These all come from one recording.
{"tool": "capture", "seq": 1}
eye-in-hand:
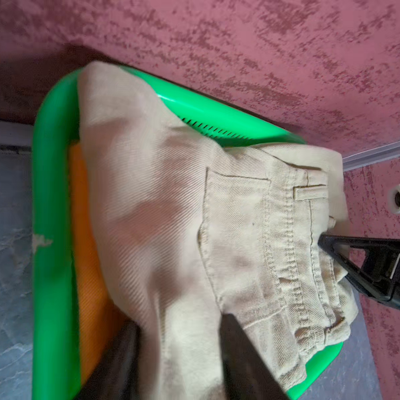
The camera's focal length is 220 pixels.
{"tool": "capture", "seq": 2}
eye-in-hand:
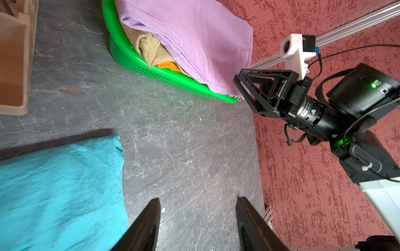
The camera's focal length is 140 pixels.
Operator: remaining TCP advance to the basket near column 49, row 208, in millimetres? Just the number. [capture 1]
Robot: 40
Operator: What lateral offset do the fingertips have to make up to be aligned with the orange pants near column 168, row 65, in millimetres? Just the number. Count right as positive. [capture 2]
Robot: -53
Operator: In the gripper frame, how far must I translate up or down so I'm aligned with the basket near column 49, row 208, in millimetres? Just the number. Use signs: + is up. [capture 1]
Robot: 31
